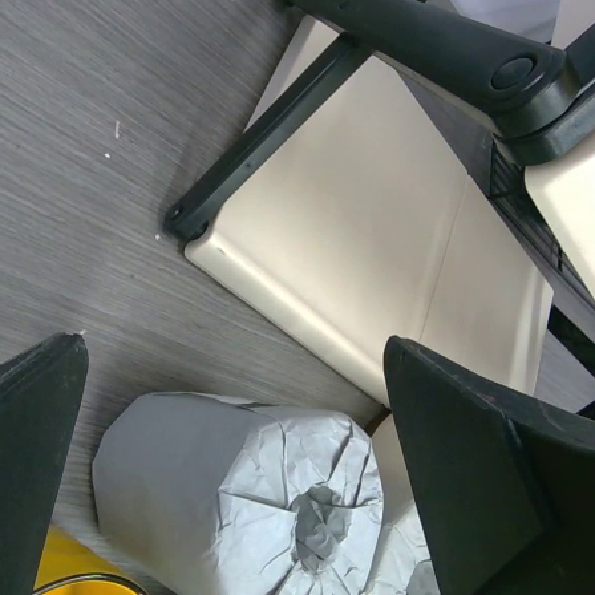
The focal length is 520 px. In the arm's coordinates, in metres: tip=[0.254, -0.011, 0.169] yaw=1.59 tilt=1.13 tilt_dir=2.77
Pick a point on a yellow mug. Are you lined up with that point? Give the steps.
Yellow mug: pixel (65, 558)
Going straight down, the gripper lands at: (45, 341)
Gap right in the picture ~ -0.013 m, after correcting for the viewing angle (in raw pixels, the point is right of the landing spot)
Gap up in the picture ~ -0.083 m
Picture right, in the arm's axes = (cos(yaw), sin(yaw)) = (cos(1.59), sin(1.59)) = (-0.019, 1.000)
Picture up, in the arm's axes = (-sin(yaw), cos(yaw)) = (-1.000, -0.019)
Move = gap right * picture right + gap up * picture up = -0.013 * (-0.019, 1.000) + (-0.083) * (-1.000, -0.019) = (0.083, -0.011) m
New position = tip + move = (0.254, -0.011) + (0.083, -0.011) = (0.337, -0.022) m
Distance to move = sqrt(0.083**2 + (-0.011)**2) = 0.084 m
Lined up (within 0.02 m)? 0.084 >= 0.02, so no
